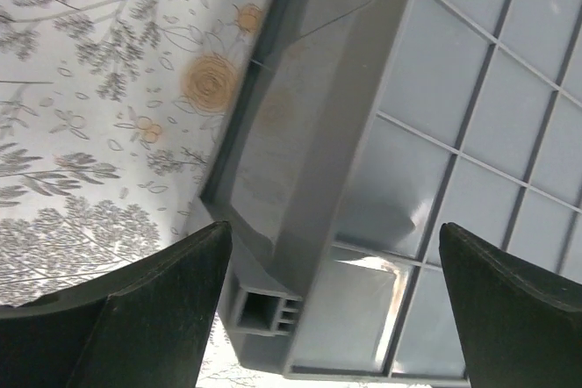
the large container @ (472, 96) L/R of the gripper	right
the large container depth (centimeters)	15.3
